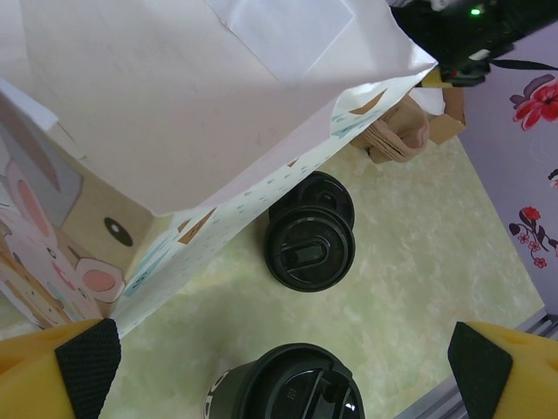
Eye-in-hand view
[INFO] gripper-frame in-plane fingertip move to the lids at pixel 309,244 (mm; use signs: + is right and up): (24, -114)
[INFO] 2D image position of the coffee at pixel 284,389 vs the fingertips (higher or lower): lower
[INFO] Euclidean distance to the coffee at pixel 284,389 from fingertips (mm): 123
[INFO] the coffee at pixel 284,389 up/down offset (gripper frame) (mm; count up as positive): -112
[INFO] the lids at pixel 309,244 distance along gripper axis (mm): 197
